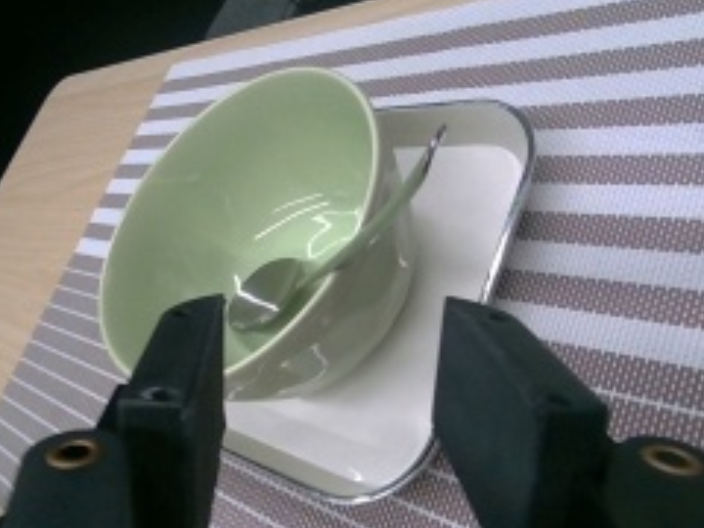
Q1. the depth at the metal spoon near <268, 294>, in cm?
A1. 25.1 cm.

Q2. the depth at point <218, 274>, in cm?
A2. 26.3 cm.

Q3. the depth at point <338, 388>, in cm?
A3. 23.3 cm.

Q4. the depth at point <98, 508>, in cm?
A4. 5.7 cm.

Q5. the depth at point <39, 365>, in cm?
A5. 35.8 cm.

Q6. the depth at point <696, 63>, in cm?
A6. 22.4 cm.

